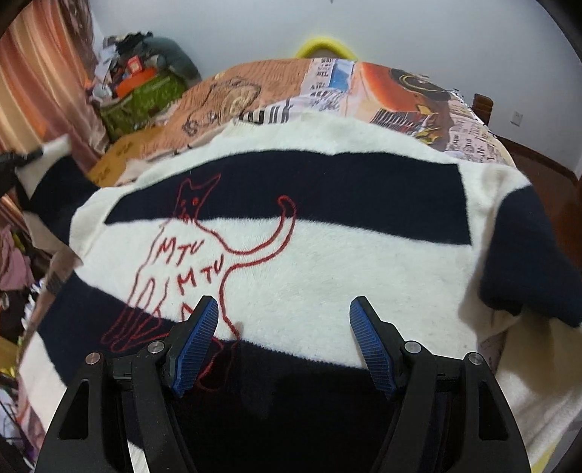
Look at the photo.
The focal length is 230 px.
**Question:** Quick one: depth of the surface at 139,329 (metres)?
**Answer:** 0.140

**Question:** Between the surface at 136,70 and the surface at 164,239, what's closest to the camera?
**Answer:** surface at 164,239

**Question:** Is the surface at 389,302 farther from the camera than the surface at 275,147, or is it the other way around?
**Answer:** surface at 275,147

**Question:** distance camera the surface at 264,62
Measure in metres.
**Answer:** 0.555

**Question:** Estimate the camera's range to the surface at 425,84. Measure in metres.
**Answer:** 0.381

